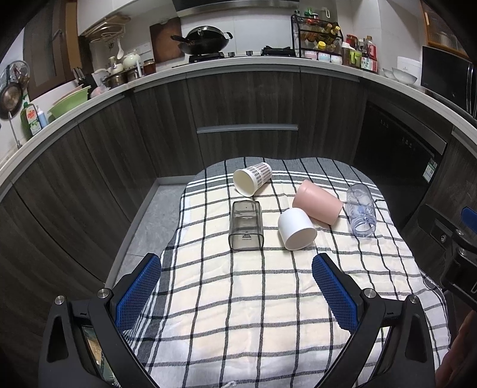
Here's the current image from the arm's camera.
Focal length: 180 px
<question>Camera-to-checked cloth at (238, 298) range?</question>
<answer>The distance between the lens and the checked cloth at (238, 298) is 11.5 in.</answer>
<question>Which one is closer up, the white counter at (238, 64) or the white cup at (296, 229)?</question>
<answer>In the depth comparison of the white counter at (238, 64) and the white cup at (296, 229), the closer one is the white cup.</answer>
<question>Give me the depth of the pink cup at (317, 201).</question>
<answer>The distance from the camera to the pink cup at (317, 201) comes out to 14.5 in.</answer>
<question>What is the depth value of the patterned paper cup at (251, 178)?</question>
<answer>The distance between the lens and the patterned paper cup at (251, 178) is 17.1 in.</answer>
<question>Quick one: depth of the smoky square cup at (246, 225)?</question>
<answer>In camera coordinates, the smoky square cup at (246, 225) has a depth of 16.1 in.</answer>
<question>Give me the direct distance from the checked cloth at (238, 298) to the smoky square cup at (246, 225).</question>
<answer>The distance separating the checked cloth at (238, 298) and the smoky square cup at (246, 225) is roughly 6.6 in.</answer>
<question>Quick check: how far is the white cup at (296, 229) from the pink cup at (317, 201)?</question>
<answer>The 3D distance between the white cup at (296, 229) and the pink cup at (317, 201) comes to 3.9 in.</answer>
